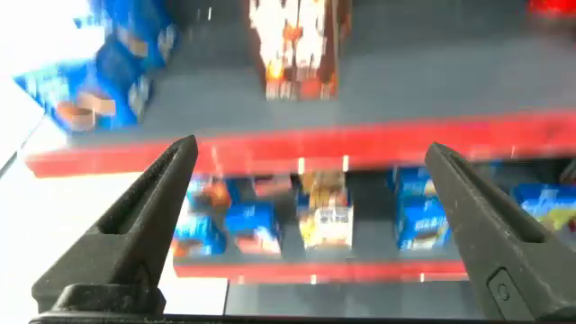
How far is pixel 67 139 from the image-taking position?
0.387 meters

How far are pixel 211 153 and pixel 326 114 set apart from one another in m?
0.140

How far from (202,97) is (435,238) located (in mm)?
527

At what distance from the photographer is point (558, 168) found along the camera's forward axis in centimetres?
68.6

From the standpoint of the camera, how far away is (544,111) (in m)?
0.296

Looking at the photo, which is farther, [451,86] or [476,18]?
[476,18]

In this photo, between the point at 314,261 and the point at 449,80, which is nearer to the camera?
the point at 449,80

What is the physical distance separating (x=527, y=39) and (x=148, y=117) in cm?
49.4

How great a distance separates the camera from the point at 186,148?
0.369 ft

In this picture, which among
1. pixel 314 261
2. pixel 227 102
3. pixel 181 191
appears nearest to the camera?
pixel 181 191

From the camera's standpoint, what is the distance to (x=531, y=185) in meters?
0.577

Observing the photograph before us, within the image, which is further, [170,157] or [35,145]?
[35,145]

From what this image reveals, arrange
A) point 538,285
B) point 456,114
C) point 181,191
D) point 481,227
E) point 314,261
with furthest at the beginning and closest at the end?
point 314,261
point 456,114
point 181,191
point 481,227
point 538,285

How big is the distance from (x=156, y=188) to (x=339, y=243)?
0.611 metres

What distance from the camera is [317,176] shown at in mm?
693

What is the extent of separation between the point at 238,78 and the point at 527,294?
0.392m

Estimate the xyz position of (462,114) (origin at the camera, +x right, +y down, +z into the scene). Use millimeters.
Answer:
(181, -53, 308)

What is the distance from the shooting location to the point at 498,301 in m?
0.079

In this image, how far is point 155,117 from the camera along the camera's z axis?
1.263 feet

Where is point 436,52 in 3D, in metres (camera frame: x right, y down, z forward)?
(0.190, -0.146, 0.380)

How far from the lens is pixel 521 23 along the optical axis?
391 mm

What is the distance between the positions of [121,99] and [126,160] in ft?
0.248

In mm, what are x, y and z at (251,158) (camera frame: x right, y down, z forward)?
(-43, -8, 342)
